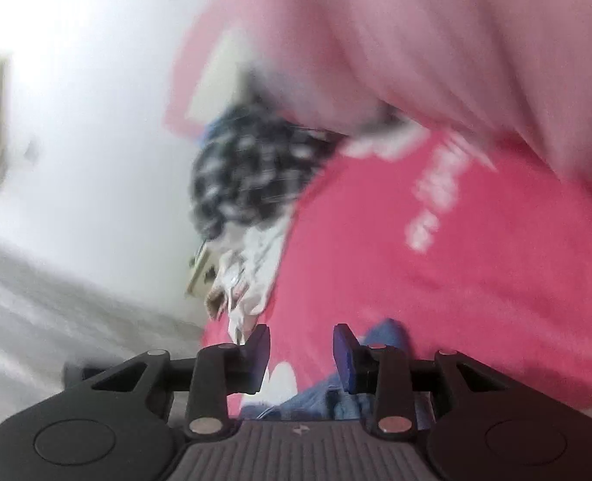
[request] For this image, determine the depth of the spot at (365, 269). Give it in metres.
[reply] Its depth is about 0.30 m.
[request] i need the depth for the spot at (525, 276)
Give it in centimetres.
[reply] Roughly 14 cm.
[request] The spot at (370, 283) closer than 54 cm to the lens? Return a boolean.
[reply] True
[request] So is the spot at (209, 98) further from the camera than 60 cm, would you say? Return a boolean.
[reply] True
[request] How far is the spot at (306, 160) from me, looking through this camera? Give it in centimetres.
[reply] It's 54 cm away.
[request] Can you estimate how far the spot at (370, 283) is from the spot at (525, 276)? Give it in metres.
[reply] Roughly 0.15 m in a straight line.
